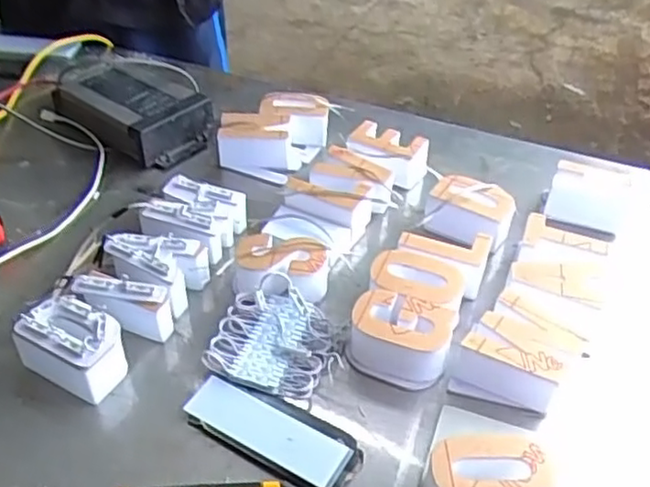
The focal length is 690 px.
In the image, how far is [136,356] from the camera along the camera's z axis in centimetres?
61.2

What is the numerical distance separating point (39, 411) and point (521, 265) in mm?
437

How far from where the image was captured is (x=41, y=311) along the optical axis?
574 millimetres

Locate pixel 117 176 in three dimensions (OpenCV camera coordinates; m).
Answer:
(-0.242, -0.079, 0.806)

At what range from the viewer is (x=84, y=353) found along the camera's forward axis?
1.779 feet

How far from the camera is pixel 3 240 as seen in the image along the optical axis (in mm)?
688

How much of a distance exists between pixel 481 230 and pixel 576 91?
2.23 m

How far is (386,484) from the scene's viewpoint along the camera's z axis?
51.6cm

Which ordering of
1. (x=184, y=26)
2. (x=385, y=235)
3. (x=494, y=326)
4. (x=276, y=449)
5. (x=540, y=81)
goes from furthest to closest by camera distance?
(x=540, y=81)
(x=184, y=26)
(x=385, y=235)
(x=494, y=326)
(x=276, y=449)

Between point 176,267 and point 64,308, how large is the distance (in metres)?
0.10

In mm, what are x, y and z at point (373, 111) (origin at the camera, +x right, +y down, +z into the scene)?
(62, -171, 895)

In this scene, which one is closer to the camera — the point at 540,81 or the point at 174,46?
the point at 174,46

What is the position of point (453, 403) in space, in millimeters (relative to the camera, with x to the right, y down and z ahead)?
(108, 134, 577)

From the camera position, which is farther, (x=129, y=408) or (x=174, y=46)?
(x=174, y=46)

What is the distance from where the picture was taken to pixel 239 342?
601mm

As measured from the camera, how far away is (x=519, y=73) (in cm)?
274.0

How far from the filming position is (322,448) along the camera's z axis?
0.53 metres

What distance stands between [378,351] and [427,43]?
7.879ft

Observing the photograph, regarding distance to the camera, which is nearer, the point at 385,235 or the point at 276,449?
the point at 276,449

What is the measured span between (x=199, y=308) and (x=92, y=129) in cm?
30.8

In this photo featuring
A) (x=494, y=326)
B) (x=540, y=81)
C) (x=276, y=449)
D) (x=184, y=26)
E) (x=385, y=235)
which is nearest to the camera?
(x=276, y=449)

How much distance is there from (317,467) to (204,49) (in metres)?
0.77

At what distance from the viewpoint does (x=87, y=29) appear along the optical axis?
997 mm
